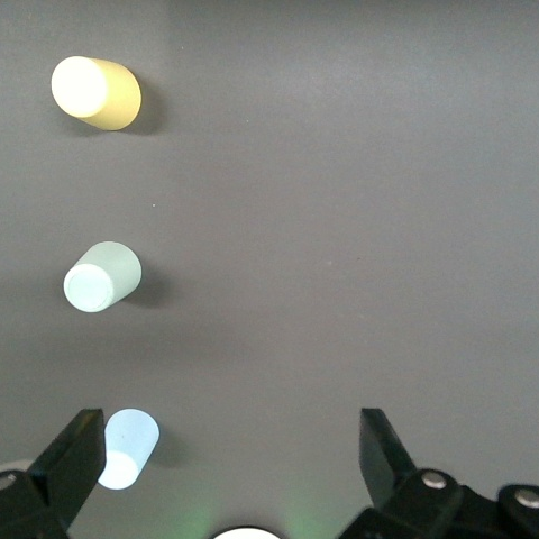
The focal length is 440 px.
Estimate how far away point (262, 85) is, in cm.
50.2
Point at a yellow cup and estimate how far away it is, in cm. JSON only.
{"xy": [96, 90], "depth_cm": 42.3}
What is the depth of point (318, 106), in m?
0.508
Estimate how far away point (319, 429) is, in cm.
62.6
